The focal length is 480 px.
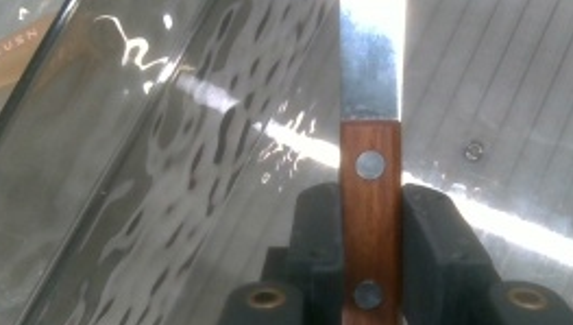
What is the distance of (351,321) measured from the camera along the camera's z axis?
85 mm

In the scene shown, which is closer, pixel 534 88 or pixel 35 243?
pixel 35 243

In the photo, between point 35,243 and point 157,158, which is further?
point 35,243

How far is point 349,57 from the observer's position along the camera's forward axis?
87 mm

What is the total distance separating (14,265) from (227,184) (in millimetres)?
69

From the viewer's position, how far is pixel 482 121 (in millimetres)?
170

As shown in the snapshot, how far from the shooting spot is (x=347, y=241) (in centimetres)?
8.7

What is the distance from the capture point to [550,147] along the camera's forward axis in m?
0.164

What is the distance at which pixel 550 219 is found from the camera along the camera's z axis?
0.159 metres

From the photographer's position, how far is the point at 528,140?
0.543 feet

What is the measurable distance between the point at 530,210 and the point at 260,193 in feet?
0.320

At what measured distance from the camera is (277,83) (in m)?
0.176

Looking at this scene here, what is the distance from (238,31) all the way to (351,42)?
5.3cm

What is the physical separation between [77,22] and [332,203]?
8.1 cm

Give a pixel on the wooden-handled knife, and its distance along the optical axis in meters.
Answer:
(369,177), 0.086 meters

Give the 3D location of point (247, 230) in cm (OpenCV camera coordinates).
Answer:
(-1.4, 2.5, 17.5)

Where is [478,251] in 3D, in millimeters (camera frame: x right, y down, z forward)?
(30, 14, 70)
